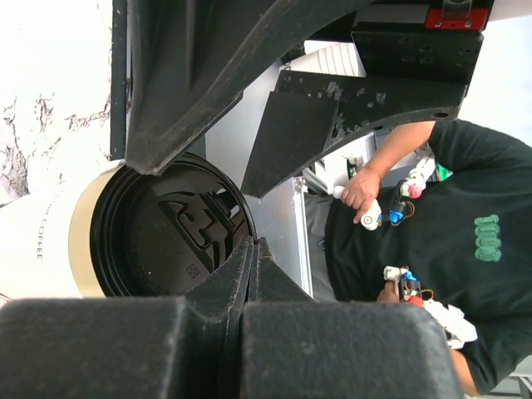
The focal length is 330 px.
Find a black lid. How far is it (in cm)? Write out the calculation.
Position in the image: (165, 230)
Edges: (91, 244), (248, 210)
Apparent span = √((248 − 91)² + (244 − 210)²) = 161 px
Real span ≈ 7.7 cm
Distance from the camera = focal length × real span ÷ apparent span = 330 × 7.7 ÷ 161 = 15.8 cm
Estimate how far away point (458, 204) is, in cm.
89.3
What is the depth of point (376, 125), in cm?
17.1
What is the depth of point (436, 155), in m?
0.91
